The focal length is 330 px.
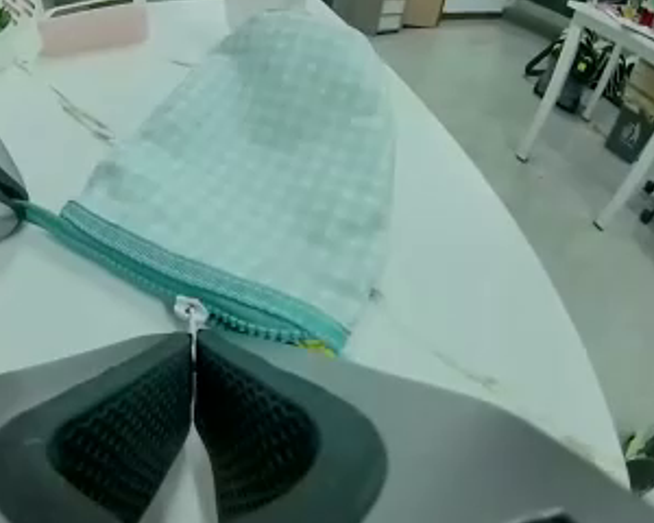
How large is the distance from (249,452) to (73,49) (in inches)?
16.53

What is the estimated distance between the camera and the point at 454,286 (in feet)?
0.51

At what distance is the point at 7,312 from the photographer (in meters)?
0.10

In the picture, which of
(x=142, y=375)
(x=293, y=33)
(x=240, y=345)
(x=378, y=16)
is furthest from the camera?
(x=378, y=16)

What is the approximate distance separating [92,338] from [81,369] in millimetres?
44

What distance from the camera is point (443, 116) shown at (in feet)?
5.78

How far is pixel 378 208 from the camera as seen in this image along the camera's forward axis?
148 millimetres

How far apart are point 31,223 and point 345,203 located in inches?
6.19

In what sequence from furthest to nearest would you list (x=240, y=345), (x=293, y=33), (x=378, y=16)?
(x=378, y=16)
(x=293, y=33)
(x=240, y=345)

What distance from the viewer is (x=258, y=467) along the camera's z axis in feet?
0.29

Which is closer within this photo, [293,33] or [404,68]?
[293,33]

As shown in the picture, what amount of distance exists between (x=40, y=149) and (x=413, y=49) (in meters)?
2.84

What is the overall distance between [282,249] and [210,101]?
90 mm

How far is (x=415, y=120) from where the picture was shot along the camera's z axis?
23.1 cm

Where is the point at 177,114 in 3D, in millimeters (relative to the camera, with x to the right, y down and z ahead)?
(-75, -76, 147)

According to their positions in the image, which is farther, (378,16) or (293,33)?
(378,16)

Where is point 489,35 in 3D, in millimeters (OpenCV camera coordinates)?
(1808, -2065, 2906)

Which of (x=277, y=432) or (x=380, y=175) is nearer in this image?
(x=277, y=432)

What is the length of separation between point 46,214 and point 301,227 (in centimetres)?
12.1

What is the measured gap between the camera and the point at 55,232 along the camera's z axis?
11.8 cm

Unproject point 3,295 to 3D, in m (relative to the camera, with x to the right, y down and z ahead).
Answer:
(-0.135, 0.025, 0.100)

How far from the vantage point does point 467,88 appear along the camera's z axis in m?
2.03

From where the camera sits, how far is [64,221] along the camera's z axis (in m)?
0.12
